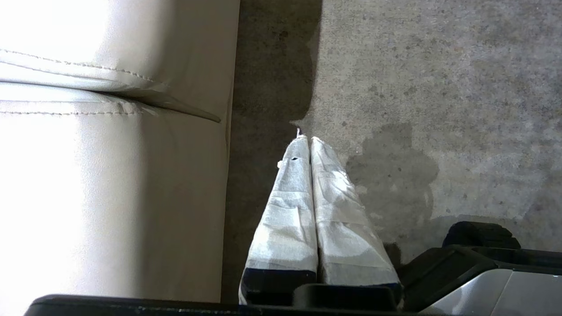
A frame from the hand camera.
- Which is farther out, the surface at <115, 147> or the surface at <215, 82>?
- the surface at <215, 82>
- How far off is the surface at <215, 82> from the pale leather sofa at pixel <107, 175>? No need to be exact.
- ~19 centimetres
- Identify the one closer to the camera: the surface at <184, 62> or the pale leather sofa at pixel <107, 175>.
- the pale leather sofa at pixel <107, 175>
